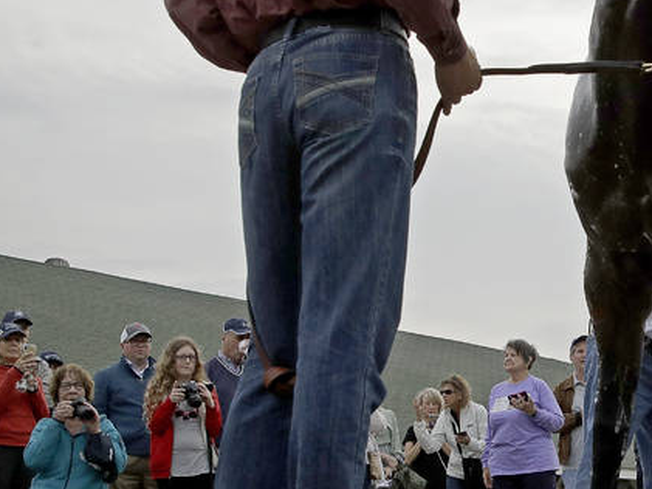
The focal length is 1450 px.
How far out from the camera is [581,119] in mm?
5705

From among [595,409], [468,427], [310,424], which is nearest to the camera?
[310,424]

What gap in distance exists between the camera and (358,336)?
4.05 m

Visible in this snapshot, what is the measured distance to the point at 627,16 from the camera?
5.47m

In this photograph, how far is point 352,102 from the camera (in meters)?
4.07

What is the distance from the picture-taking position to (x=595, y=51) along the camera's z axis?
221 inches

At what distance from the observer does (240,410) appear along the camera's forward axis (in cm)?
436

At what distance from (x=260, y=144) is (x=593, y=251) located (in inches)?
80.9

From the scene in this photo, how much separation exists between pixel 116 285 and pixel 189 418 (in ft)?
58.5

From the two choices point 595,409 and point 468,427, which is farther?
point 468,427

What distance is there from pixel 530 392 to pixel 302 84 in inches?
373

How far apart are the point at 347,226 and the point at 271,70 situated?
1.72 ft

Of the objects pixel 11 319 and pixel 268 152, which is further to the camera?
pixel 11 319

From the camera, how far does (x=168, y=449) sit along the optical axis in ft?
38.3

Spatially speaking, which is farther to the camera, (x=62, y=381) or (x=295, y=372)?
(x=62, y=381)

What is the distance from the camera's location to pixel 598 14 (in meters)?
5.62

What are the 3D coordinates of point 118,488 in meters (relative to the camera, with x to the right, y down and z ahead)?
(-1.71, 2.02, 12.33)

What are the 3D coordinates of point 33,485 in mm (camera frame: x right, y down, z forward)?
(-2164, 1790, 11140)

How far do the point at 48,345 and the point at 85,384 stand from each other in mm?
13223

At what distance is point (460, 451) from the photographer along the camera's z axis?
1446 centimetres

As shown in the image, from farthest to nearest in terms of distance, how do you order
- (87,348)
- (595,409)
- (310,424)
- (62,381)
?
(87,348)
(62,381)
(595,409)
(310,424)

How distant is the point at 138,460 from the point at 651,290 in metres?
7.21

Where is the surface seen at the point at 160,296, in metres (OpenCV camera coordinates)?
(-3.30, 1.03, 29.63)
